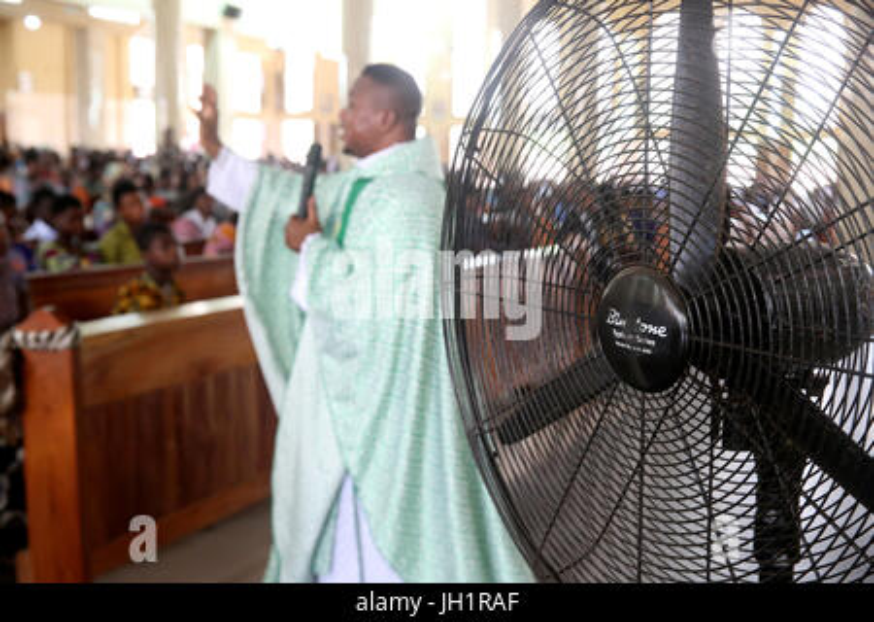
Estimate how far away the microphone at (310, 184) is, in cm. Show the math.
Opposite edges: (317, 142), (303, 218)
Physical size parallel to the image plane ≈ 18.1 cm
Size in pixels = √((317 − 303)² + (218 − 142)²) = 77 px
Focal length ≈ 930 px
Depth = focal length × physical size / size in pixels = 930 × 18.1 / 77 = 218.6 cm
